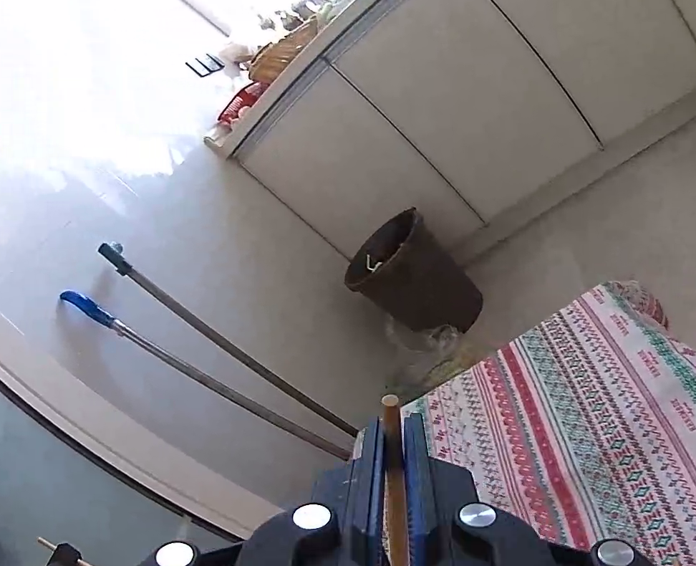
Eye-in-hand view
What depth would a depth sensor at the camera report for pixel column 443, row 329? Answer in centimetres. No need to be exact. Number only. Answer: 106
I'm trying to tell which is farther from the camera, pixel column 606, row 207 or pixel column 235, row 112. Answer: pixel column 235, row 112
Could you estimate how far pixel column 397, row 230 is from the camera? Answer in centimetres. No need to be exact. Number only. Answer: 120
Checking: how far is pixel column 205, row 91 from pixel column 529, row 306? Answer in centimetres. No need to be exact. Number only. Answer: 119
